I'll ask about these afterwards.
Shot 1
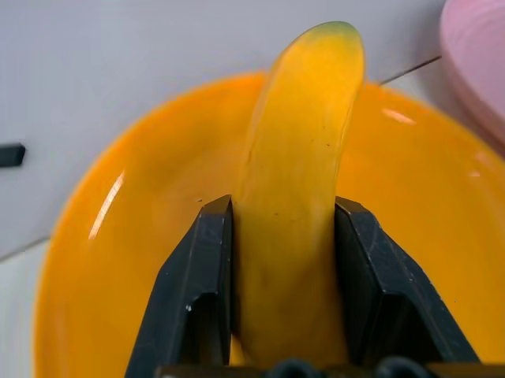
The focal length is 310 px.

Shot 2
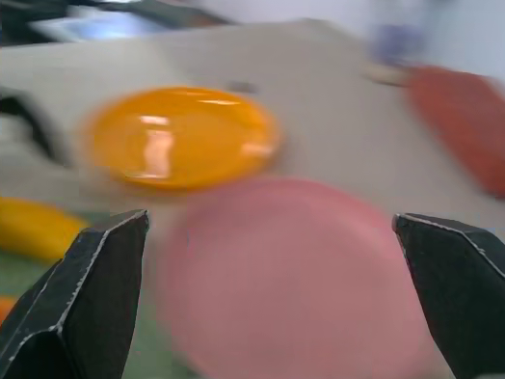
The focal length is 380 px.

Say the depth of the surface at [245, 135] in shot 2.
16.8 inches
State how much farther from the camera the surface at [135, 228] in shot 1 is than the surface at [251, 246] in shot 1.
2.6 inches
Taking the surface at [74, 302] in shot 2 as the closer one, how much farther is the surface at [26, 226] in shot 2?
7.9 inches
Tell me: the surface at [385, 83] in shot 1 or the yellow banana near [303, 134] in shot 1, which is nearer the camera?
The yellow banana near [303, 134] in shot 1
